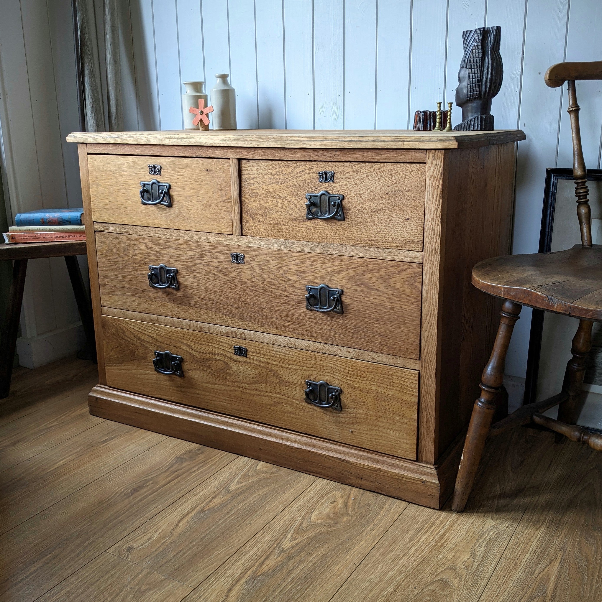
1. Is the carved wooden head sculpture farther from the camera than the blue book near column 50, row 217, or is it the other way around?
The blue book.
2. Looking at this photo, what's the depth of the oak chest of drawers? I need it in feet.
8.0 ft.
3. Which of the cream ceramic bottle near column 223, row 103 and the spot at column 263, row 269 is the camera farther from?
The cream ceramic bottle near column 223, row 103.
